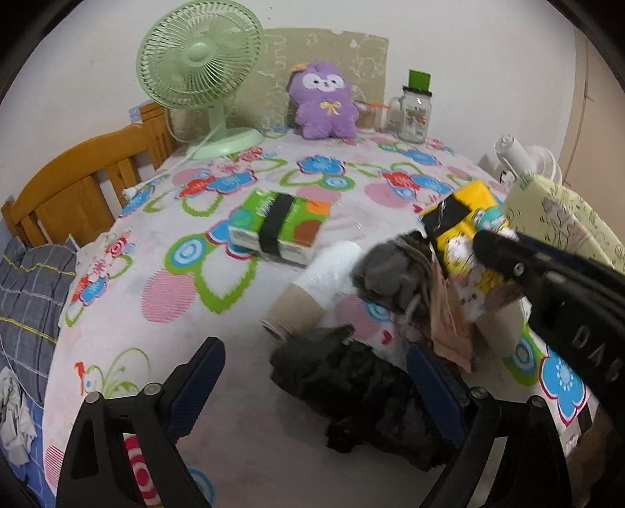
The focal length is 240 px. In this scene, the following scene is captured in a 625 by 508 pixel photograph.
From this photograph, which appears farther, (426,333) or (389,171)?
(389,171)

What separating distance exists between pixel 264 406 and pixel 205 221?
20.2cm

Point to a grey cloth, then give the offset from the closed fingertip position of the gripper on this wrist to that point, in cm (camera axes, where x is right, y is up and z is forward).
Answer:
(391, 274), offset (5.1, 3.4, 2.4)

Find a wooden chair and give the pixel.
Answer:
(78, 184)

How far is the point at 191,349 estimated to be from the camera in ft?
0.47

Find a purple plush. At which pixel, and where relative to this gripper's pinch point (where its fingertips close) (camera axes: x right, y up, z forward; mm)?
(324, 106), offset (20, 373, 272)

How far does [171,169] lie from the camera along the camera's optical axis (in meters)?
0.36

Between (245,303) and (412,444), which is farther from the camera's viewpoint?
(245,303)

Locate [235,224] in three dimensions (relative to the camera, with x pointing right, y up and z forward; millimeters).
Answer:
(-63, 38, 179)

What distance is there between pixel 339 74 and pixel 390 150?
9.09 inches

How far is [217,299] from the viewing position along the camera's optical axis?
172mm

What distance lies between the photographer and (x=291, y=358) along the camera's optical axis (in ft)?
0.36

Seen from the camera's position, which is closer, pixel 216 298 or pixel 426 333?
pixel 426 333

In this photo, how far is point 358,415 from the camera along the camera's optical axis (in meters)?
0.10

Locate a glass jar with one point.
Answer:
(414, 113)

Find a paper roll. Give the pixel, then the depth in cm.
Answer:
[305, 301], 15.4 cm

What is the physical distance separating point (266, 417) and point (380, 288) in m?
0.11

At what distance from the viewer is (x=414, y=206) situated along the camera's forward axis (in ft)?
0.88

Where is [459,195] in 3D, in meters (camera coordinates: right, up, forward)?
(0.086, 0.046, 0.120)

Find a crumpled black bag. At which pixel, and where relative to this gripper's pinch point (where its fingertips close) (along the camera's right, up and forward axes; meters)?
[359, 391], offset (0.021, -0.020, -0.029)

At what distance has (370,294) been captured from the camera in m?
0.17

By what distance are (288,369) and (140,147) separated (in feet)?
2.13

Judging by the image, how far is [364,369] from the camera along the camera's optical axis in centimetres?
10.7
